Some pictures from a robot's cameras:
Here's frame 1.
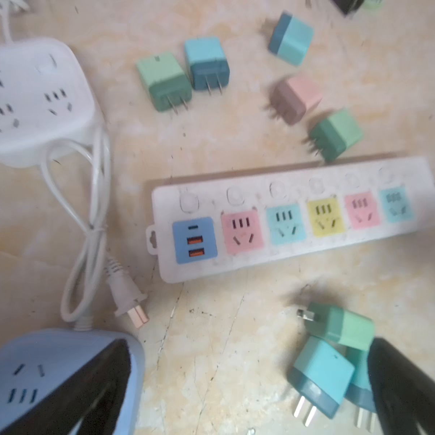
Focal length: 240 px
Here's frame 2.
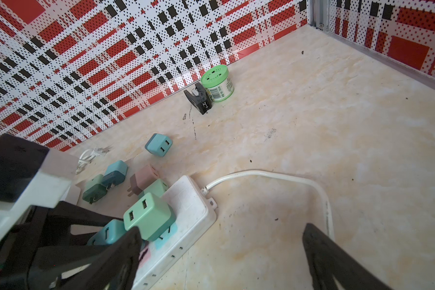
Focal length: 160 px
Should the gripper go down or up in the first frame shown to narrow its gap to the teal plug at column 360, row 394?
Down

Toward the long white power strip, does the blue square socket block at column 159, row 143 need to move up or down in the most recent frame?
Down

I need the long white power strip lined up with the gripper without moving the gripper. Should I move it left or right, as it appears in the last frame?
Right

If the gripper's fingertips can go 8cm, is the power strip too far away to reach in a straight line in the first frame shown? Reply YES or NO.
YES

